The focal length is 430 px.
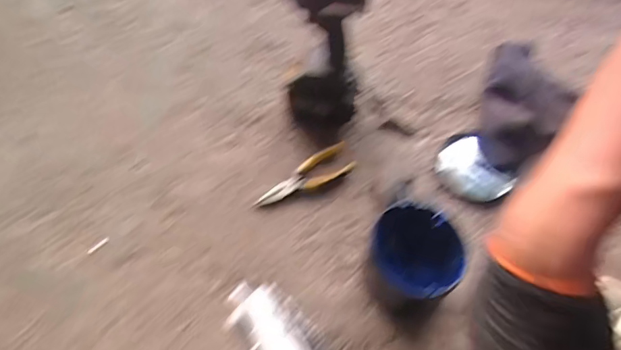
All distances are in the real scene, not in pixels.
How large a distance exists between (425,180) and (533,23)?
1.618 ft

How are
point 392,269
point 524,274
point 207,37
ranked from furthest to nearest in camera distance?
point 207,37 → point 392,269 → point 524,274

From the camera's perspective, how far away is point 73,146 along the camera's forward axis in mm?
680

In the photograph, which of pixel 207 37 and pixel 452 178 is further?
pixel 207 37

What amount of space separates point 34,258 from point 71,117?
24.1cm

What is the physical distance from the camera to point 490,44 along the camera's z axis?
2.858 feet

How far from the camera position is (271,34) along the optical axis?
82.5cm

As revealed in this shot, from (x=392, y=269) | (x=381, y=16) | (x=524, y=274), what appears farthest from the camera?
(x=381, y=16)

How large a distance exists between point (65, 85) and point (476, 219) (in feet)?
2.292

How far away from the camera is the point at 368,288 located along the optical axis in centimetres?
57.2

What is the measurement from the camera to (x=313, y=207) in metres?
0.651

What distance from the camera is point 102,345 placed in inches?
21.09

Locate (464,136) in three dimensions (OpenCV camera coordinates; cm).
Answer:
(26.1, -6.6, 73.4)

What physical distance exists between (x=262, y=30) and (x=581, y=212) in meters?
0.706

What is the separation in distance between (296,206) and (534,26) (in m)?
0.667

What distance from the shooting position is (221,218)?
63.2 cm

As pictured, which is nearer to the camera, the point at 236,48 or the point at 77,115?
the point at 77,115

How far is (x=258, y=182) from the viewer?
0.654m

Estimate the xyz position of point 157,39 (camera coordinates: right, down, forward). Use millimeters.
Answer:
(-275, -244, 780)

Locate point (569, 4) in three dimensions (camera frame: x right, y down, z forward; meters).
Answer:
(0.571, -0.376, 0.955)

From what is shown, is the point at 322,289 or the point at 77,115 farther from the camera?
the point at 77,115

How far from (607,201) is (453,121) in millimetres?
523

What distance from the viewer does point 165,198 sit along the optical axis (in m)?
0.643
